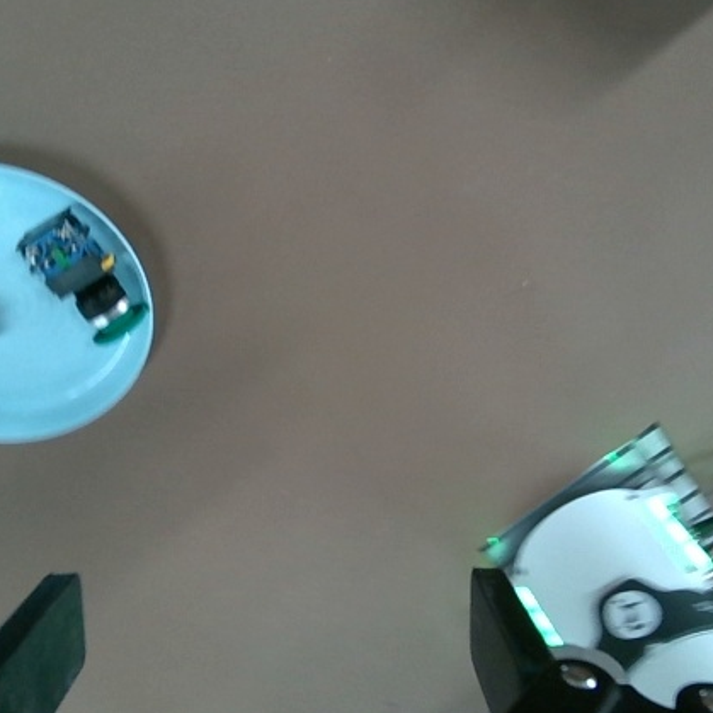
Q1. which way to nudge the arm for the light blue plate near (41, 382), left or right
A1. Left

